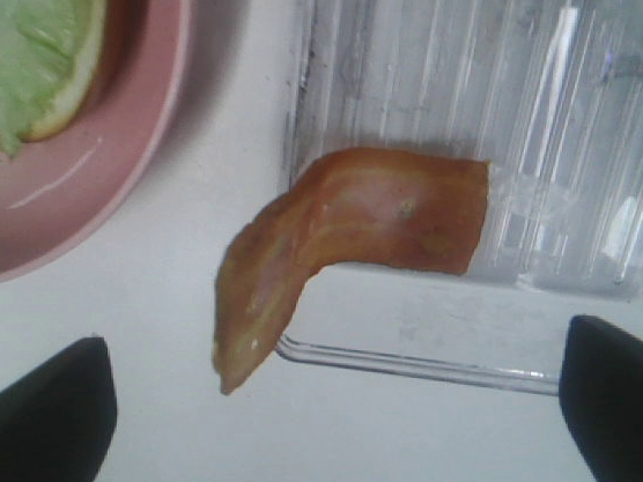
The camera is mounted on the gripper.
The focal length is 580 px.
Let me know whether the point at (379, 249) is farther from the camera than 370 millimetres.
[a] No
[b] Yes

a

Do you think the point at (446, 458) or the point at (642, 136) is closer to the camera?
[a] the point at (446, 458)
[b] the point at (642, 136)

b

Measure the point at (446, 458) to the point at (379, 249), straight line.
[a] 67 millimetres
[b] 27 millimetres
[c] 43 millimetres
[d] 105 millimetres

d

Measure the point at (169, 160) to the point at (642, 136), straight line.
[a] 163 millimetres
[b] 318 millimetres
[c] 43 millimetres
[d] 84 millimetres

a

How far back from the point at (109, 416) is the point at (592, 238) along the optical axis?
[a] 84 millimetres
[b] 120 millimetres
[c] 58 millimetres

a

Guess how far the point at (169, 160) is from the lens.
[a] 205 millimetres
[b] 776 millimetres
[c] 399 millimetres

a

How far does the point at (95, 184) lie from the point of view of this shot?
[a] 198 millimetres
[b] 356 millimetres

a

